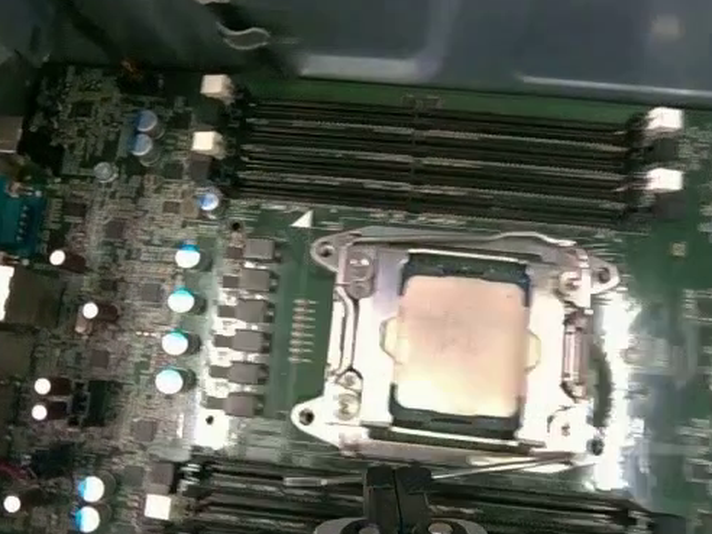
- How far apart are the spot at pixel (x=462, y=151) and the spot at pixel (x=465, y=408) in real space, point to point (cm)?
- around 8.8 centimetres
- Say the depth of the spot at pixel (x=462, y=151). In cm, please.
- around 20.1 centimetres
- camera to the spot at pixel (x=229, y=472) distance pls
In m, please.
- around 0.185 metres
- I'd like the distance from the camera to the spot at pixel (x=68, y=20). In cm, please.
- around 18.0 centimetres
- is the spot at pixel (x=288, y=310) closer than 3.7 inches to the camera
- no
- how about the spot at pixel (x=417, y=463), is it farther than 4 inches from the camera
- yes
